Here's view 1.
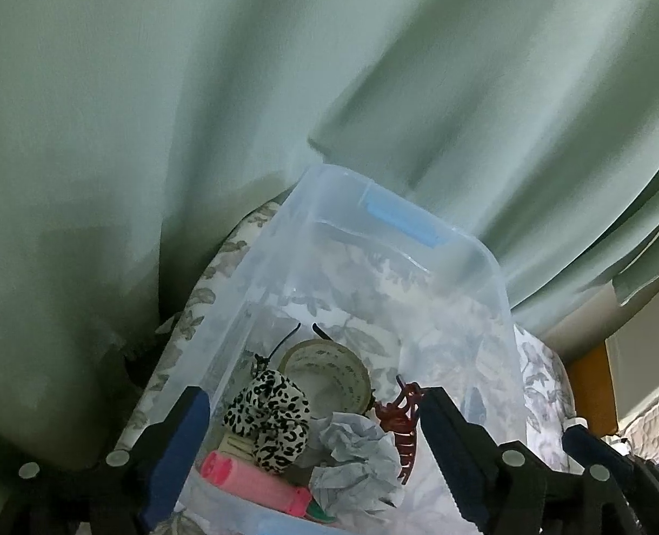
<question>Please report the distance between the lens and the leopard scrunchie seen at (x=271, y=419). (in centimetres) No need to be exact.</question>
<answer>21</answer>
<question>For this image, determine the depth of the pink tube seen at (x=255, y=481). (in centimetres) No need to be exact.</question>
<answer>17</answer>
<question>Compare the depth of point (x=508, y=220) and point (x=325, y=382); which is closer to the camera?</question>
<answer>point (x=325, y=382)</answer>
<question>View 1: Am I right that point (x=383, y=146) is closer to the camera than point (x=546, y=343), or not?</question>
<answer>yes</answer>
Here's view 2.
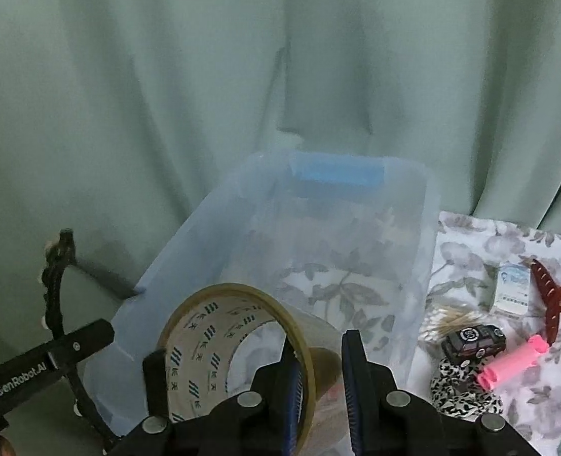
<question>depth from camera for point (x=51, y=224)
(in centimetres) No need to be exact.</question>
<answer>29</answer>
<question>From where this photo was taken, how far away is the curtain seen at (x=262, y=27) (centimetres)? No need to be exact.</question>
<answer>32</answer>
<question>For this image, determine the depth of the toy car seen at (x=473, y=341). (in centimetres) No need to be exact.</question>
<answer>24</answer>
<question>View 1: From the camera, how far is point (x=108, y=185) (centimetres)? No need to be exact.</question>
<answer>24</answer>
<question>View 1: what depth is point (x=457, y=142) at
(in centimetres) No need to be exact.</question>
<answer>35</answer>
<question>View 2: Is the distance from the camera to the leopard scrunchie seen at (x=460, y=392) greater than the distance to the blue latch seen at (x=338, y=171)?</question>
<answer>no</answer>
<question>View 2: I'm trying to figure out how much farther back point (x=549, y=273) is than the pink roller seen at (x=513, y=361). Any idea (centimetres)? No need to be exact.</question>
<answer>7</answer>
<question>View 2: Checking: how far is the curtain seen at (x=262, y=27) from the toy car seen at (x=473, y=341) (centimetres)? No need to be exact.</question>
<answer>41</answer>
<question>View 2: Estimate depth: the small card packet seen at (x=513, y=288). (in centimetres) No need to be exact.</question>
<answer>28</answer>
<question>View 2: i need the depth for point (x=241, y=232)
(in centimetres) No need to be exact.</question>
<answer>35</answer>
